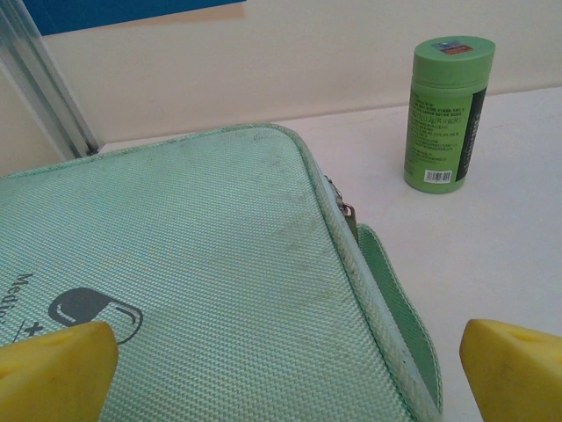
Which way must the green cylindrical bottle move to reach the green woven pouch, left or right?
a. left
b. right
a.
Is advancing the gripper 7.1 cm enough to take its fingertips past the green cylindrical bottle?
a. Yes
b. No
b.
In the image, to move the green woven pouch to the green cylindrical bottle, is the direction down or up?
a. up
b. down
a.
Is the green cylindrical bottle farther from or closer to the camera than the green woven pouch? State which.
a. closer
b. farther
b.
